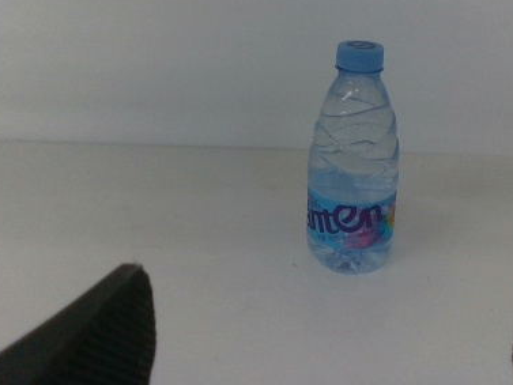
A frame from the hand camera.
(1) How far is the bottle from my fingertips?
Solution: 31.4 centimeters
